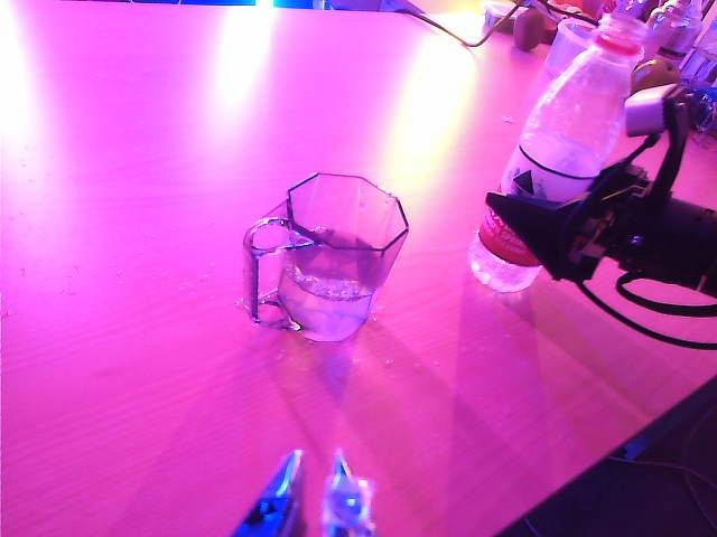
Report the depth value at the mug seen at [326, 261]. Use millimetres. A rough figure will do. 315 mm
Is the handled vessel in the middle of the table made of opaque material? No, it is transparent.
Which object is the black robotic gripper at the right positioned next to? A plastic bottle
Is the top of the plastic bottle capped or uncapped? Uncapped
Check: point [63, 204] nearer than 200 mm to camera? no
